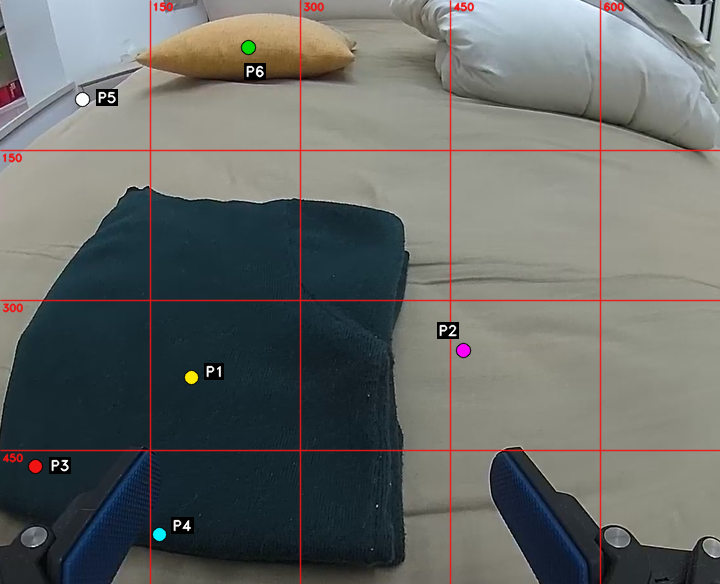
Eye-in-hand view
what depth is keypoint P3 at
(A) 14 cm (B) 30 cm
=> A
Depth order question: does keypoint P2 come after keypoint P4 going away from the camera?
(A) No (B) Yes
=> B
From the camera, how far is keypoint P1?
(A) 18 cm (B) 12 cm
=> A
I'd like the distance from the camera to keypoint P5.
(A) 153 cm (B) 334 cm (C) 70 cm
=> A
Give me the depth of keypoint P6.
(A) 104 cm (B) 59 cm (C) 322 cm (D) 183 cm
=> B
